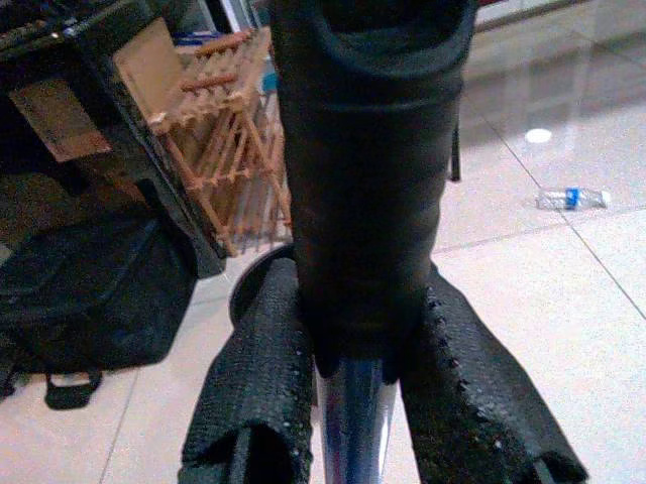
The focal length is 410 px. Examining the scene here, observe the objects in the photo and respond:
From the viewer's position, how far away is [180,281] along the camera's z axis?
1.112m

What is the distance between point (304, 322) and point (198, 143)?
1201 mm

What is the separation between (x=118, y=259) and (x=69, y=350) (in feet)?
0.834

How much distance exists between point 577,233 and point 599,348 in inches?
11.96

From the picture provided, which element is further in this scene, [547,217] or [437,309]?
[547,217]

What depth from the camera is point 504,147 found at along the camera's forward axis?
127.2 centimetres

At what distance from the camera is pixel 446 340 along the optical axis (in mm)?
65

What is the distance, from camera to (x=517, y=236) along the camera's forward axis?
3.289 feet

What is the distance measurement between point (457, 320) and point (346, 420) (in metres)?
0.040

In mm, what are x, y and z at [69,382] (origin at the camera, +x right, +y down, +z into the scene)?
(-653, 374, 1044)

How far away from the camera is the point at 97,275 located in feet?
3.149

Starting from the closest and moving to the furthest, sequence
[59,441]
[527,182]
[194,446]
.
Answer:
1. [194,446]
2. [59,441]
3. [527,182]

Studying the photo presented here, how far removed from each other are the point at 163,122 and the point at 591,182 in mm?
1093

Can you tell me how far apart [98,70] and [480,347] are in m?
1.008

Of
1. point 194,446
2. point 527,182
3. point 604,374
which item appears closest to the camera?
point 194,446

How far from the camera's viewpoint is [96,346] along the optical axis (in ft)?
3.176

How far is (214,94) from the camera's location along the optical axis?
994 mm

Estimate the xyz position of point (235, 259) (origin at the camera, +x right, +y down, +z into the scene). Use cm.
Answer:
(-26.5, 6.7, 123.8)

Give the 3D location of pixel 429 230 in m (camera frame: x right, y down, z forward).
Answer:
(0.016, -0.001, 0.061)

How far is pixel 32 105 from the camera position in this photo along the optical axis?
0.972 meters

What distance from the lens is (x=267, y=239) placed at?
126.9cm

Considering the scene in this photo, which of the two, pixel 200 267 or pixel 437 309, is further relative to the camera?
pixel 200 267

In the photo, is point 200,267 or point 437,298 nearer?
point 437,298
